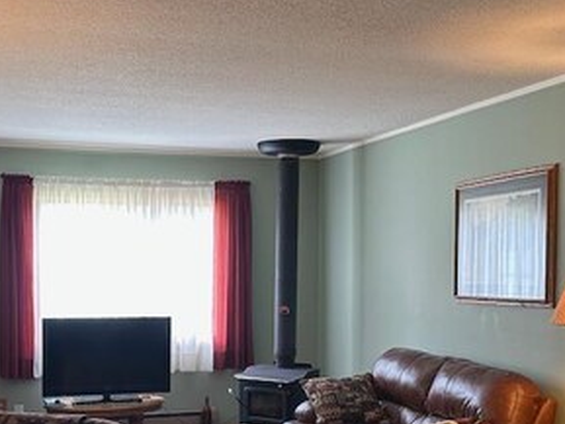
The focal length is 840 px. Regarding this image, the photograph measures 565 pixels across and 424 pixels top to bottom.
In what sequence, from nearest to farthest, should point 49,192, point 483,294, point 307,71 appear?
1. point 307,71
2. point 483,294
3. point 49,192

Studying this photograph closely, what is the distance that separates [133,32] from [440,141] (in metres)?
2.80

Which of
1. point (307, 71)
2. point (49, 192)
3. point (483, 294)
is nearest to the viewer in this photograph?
point (307, 71)

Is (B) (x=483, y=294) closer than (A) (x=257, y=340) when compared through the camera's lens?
Yes

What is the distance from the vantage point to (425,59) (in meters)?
4.25

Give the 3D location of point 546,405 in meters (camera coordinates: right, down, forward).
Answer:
(1.41, 1.03, 4.44)

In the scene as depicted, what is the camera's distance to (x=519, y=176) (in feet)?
16.3

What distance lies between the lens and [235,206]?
759 cm

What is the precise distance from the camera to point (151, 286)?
289 inches

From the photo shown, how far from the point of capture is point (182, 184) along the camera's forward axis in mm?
7501

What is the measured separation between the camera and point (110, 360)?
6.63m

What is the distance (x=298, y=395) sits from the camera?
6.54 meters

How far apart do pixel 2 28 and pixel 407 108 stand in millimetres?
2746

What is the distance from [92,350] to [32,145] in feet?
6.00

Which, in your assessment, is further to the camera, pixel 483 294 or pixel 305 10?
pixel 483 294

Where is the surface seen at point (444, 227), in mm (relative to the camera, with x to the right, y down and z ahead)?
(1106, 115, 5813)

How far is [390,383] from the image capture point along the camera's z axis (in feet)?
18.6

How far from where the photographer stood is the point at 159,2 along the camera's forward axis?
3.32 m

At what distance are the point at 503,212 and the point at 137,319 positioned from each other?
10.1 feet

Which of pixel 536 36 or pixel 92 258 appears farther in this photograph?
pixel 92 258

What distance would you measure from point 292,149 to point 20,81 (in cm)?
265

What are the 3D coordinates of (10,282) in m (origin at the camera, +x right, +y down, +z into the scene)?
(-2.25, 0.58, 6.89)

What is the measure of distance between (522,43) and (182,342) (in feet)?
14.5
